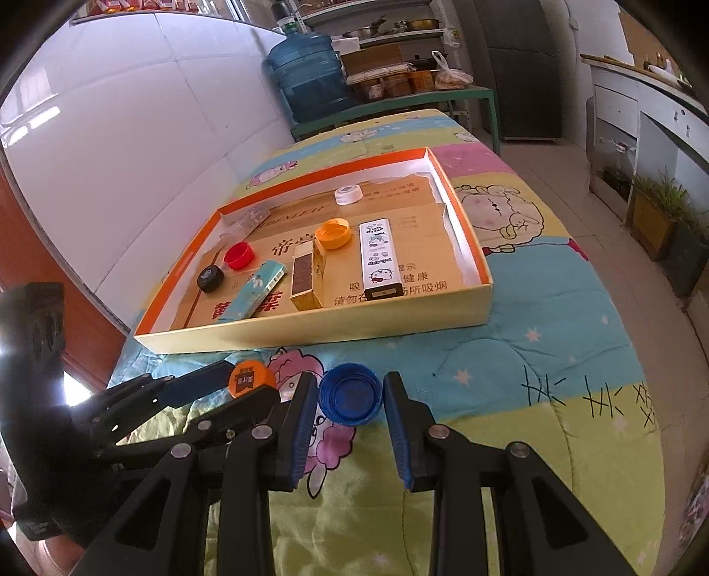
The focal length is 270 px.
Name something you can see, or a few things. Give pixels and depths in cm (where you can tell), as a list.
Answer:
- blue cap (350, 395): 12.8 cm
- tray (319, 330): 16.1 cm
- blue water jug (310, 75)
- cartoon quilt (509, 363): 12.6 cm

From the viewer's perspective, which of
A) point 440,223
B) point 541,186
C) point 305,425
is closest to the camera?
point 305,425

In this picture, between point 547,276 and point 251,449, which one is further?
point 547,276

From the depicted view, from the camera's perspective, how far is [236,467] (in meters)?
0.060

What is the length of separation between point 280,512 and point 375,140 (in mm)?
548

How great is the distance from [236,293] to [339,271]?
103mm

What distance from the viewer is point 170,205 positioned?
0.370m

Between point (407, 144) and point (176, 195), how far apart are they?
0.411 meters

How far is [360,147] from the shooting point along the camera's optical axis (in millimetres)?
433

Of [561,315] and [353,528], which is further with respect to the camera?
[561,315]

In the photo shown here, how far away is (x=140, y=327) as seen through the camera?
21.1cm

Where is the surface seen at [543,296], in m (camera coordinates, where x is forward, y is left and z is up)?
(0.143, -0.123, 0.008)

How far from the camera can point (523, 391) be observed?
11.4 centimetres

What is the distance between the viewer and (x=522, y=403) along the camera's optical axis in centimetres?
11.1

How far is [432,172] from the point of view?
0.860 feet

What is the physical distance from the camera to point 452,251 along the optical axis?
7.48 inches

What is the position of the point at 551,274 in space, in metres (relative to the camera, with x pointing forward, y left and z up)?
(0.150, -0.139, 0.024)

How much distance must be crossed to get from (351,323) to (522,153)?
1.939 m
